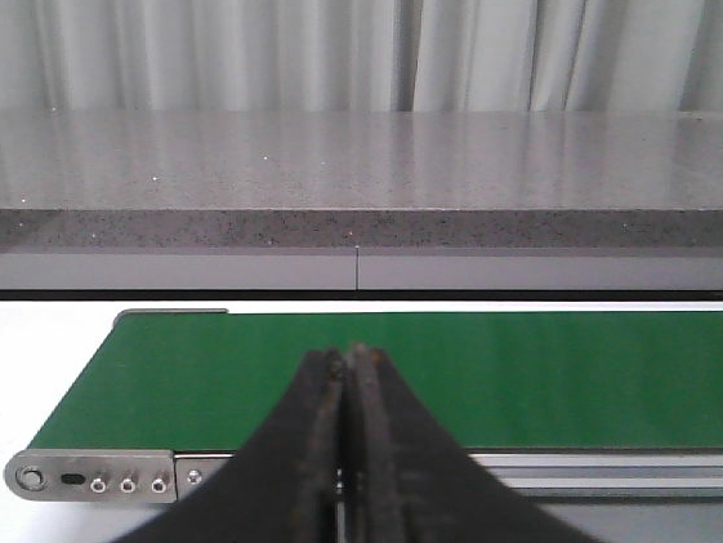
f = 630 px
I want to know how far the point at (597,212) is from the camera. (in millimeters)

Approximately 587 mm.

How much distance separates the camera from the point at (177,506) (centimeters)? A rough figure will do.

Approximately 7 cm.

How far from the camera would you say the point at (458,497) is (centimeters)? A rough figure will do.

Approximately 7 cm.

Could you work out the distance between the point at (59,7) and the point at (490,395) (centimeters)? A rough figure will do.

Approximately 93 cm.

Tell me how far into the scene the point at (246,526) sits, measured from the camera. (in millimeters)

Approximately 64 mm.

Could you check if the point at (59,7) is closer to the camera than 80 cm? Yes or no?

No.

